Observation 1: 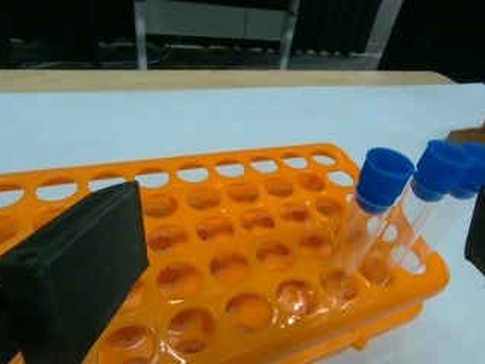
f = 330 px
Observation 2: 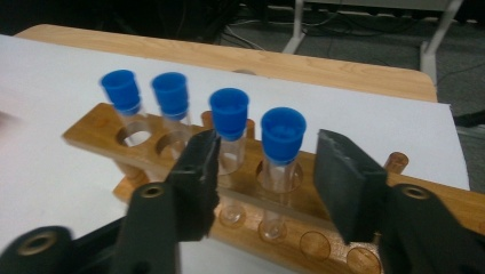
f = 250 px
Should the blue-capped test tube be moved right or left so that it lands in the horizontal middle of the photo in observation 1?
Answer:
Left.
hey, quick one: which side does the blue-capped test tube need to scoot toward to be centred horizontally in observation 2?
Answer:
Right.
